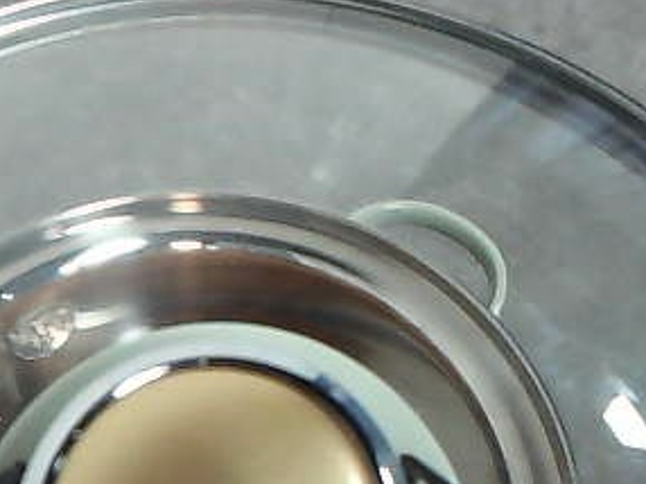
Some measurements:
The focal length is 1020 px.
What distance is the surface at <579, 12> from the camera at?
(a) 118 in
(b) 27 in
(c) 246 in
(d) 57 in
b
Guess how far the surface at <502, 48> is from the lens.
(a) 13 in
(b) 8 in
b
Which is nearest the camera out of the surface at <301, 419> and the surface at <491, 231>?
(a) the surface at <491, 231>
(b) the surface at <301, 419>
b
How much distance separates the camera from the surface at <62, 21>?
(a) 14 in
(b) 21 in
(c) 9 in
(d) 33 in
c
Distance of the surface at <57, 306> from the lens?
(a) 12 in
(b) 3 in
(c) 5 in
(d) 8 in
d
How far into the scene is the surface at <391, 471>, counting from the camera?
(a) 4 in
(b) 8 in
a
